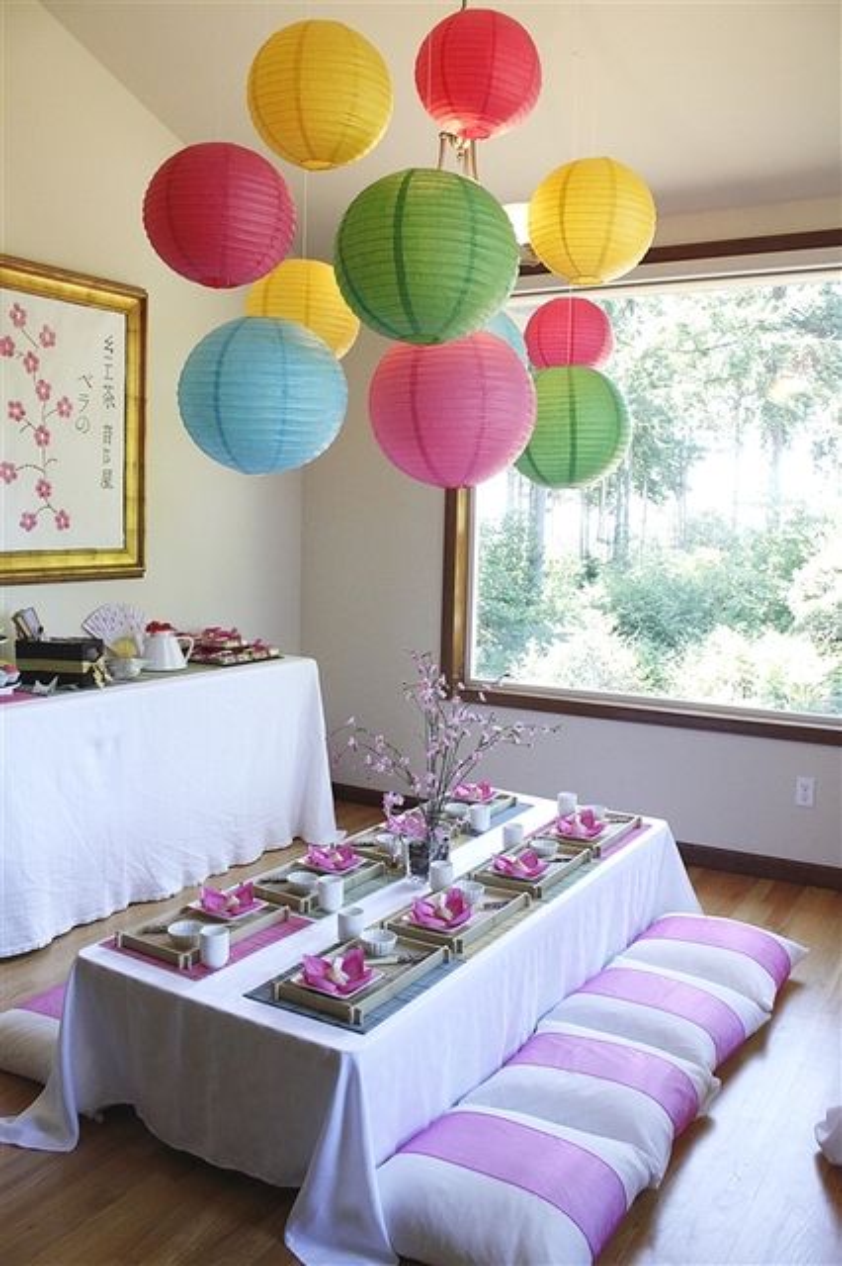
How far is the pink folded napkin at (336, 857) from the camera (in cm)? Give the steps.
Edges: (303, 860), (361, 858)
Physical size ≈ 13.9 cm
Size in the image = √((361 − 303)² + (860 − 858)²) = 58 px
Focal length ≈ 1170 px
Depth = focal length × physical size ÷ size in the image = 1170 × 13.9 ÷ 58 = 280.4 cm
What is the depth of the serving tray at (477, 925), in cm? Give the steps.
Edges: (383, 926), (531, 898)
Physical size ≈ 32.0 cm
Size in the image = √((531 − 383)² + (926 − 898)²) = 151 px
Depth = focal length × physical size ÷ size in the image = 1170 × 32.0 ÷ 151 = 247.9 cm
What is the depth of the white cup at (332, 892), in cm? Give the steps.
Edges: (330, 875), (330, 914)
Physical size ≈ 8.4 cm
Size in the image = 914 − 875 = 39 px
Depth = focal length × physical size ÷ size in the image = 1170 × 8.4 ÷ 39 = 252.0 cm
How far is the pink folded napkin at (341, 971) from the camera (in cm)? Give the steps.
Edges: (301, 982), (370, 965)
Physical size ≈ 13.0 cm
Size in the image = √((370 − 301)² + (982 − 965)²) = 71 px
Depth = focal length × physical size ÷ size in the image = 1170 × 13.0 ÷ 71 = 214.2 cm
